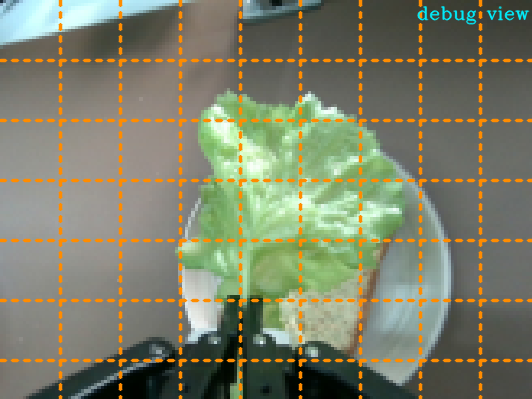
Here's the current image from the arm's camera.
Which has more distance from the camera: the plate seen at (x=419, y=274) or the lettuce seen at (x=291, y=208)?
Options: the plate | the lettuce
the plate
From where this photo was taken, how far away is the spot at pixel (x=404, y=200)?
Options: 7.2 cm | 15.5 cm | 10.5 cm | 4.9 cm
15.5 cm
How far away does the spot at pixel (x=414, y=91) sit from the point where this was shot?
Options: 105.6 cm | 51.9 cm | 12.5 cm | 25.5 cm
25.5 cm
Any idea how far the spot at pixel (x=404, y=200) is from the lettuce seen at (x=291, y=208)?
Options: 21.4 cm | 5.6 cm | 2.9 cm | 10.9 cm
5.6 cm
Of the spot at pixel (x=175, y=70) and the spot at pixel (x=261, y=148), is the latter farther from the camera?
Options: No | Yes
No
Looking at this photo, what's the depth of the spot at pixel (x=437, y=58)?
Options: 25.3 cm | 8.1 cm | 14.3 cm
25.3 cm
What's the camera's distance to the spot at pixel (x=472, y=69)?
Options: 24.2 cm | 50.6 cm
24.2 cm
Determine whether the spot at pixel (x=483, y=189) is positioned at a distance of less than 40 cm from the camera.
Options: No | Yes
Yes
